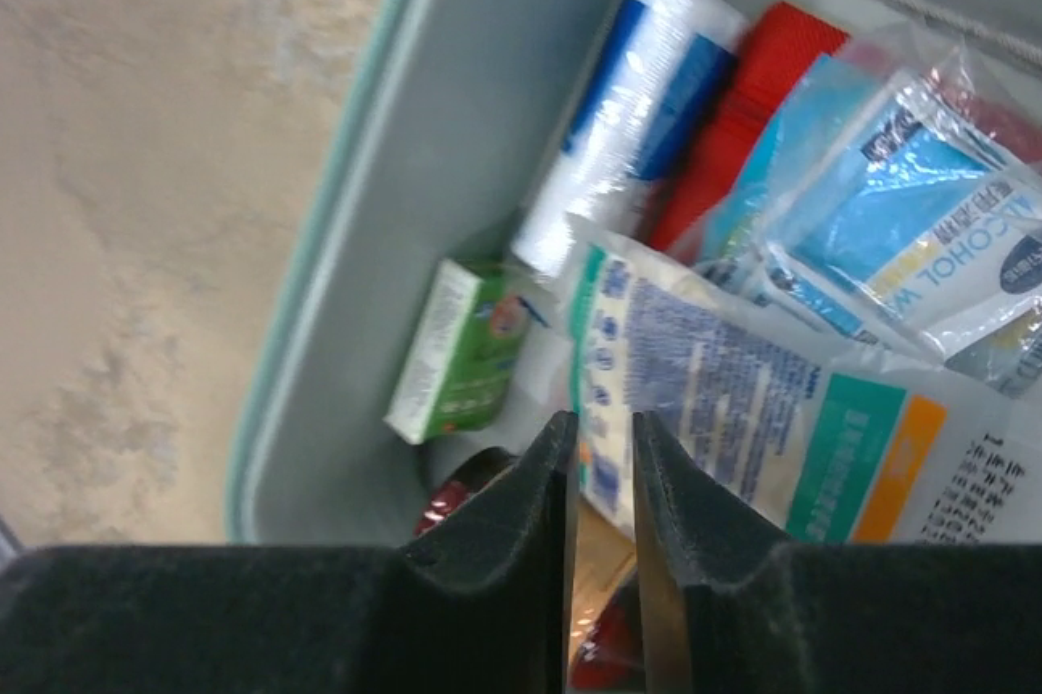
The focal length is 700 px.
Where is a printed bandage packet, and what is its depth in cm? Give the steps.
Location: (857, 440)
Edges: (576, 365), (992, 534)
Span in pixels = sqrt((992 - 576)^2 + (534 - 365)^2) = 449 px
True span: about 9.8 cm
Depth = focal length * true span / span in pixels = 700 * 9.8 / 449 = 15.3 cm
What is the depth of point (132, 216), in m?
0.325
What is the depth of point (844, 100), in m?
0.141
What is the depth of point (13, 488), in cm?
41.4
